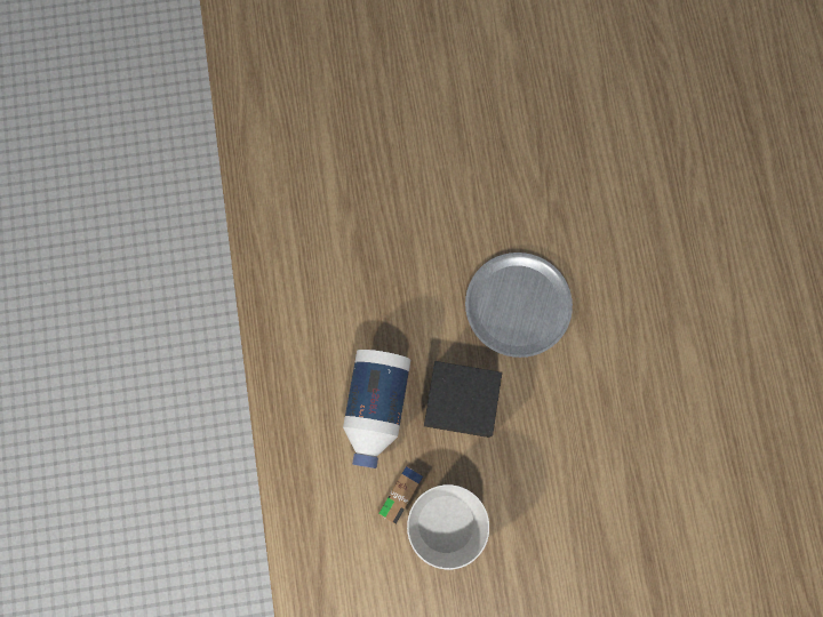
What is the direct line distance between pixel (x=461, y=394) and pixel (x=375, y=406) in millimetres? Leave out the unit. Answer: 104
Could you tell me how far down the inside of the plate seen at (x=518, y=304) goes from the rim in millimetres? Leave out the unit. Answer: 7
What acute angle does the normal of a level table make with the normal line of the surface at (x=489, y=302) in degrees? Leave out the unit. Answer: 0
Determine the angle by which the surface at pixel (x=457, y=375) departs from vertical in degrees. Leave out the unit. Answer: 90
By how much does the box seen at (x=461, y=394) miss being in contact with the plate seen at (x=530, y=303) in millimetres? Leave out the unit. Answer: 28
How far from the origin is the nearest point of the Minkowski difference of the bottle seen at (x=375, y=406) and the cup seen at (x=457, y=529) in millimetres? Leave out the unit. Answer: 62
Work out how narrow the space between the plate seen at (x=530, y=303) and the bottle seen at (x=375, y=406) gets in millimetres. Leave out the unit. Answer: 91
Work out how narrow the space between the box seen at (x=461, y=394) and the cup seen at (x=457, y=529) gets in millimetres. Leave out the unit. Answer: 66
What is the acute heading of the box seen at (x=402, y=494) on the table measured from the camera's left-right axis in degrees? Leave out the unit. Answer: 60
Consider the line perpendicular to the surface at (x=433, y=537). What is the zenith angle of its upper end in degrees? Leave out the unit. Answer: 0
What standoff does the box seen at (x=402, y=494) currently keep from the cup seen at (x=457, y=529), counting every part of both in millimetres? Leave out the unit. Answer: 14
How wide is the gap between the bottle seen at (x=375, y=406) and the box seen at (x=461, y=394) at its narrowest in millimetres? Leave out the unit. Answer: 29
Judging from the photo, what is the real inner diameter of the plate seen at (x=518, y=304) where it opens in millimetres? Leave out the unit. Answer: 130
